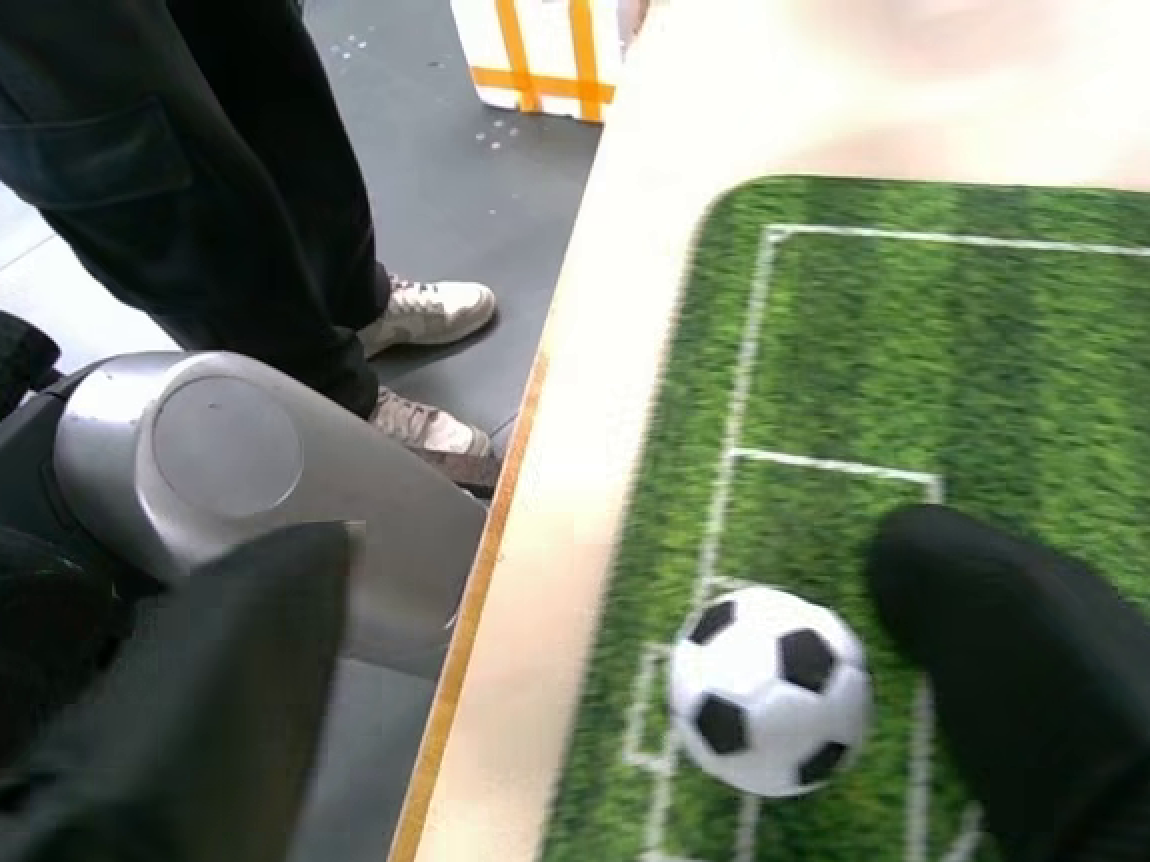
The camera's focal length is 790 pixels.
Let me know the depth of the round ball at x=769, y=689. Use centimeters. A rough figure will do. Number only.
9
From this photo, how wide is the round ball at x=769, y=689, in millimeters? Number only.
24
